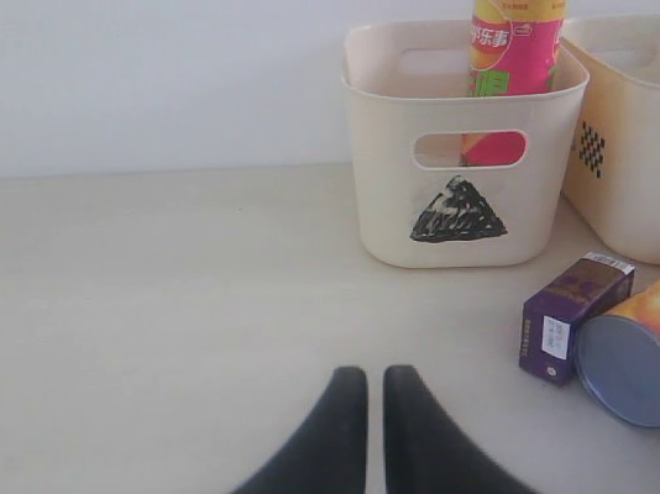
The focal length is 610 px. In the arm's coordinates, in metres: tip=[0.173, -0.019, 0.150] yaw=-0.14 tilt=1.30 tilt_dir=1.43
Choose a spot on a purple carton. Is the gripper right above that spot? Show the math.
Purple carton: at (571, 316)
Going straight down, the gripper lands: below the picture
Gap right in the picture ≈ 0.112 m
Gap up in the picture ≈ 0.194 m
Picture right, in the arm's axes = (cos(yaw), sin(yaw)) = (cos(-0.14), sin(-0.14)) = (0.990, -0.140)
Picture up, in the arm's axes = (-sin(yaw), cos(yaw)) = (0.140, 0.990)
Move = gap right × picture right + gap up × picture up = 0.112 × (0.990, -0.140) + 0.194 × (0.140, 0.990) = (0.138, 0.176) m
New position = tip + move = (0.173, -0.019) + (0.138, 0.176) = (0.311, 0.157) m
Length of the move = √(0.138² + 0.176²) = 0.224 m
Lined up (within 0.02 m)? 0.224 ≥ 0.02, so no
